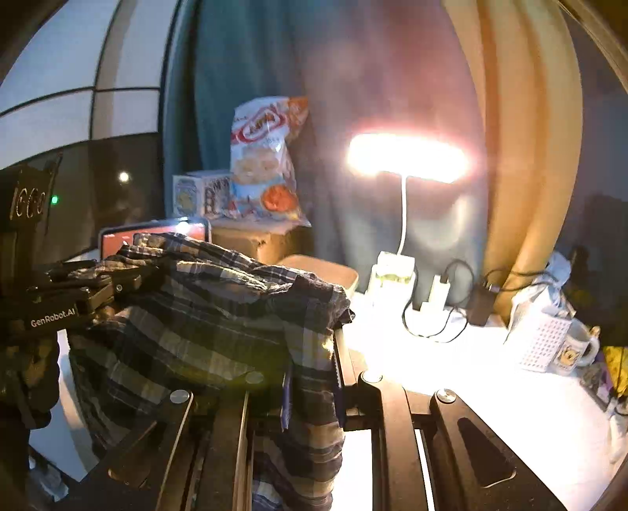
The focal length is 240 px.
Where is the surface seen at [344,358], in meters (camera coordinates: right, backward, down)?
(0.012, -0.091, 0.037)

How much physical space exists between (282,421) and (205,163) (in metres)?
0.635

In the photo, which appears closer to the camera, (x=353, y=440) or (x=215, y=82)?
(x=353, y=440)

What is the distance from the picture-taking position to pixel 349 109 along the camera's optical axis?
0.346 m

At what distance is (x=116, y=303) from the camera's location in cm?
13.1

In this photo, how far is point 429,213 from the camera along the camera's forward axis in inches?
13.68

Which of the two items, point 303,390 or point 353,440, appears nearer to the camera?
point 303,390

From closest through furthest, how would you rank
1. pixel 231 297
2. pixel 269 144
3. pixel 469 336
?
pixel 231 297 → pixel 469 336 → pixel 269 144

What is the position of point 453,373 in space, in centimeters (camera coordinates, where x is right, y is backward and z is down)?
(21.2, -29.2, 16.1)

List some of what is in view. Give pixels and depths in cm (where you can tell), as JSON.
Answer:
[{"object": "lit desk lamp", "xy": [404, 161], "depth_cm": 28.1}, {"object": "white table", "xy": [490, 393], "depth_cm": 24.2}, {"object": "mug", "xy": [577, 346]}, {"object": "pants", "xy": [203, 318]}]

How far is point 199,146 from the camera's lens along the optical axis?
51.6cm

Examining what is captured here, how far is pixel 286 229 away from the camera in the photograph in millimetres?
443

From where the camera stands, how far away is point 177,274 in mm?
156

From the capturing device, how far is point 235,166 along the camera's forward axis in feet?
1.501

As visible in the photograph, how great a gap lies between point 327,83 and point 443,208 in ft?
0.992

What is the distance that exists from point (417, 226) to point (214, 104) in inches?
21.63

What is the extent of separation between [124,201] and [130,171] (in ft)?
0.230

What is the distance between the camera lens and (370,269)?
46.7 centimetres
